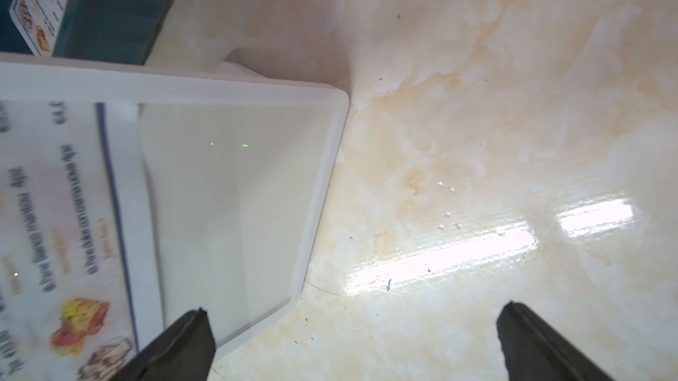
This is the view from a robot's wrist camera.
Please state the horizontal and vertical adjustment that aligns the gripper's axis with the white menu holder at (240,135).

55mm left; 30mm up.

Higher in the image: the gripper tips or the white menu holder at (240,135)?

The white menu holder at (240,135).

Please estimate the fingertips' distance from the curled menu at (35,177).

106mm.

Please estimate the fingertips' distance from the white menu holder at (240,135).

93mm.

